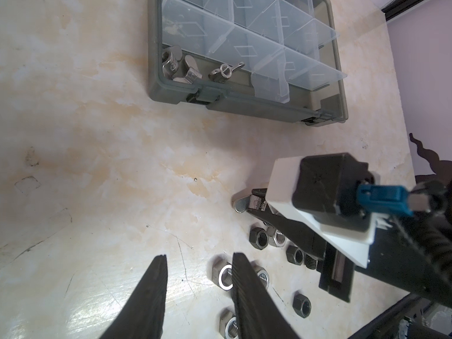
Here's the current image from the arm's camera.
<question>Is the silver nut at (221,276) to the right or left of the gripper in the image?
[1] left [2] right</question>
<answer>2</answer>
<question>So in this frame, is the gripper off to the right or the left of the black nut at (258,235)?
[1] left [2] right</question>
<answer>1</answer>
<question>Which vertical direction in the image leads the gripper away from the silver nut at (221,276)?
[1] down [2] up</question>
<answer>2</answer>
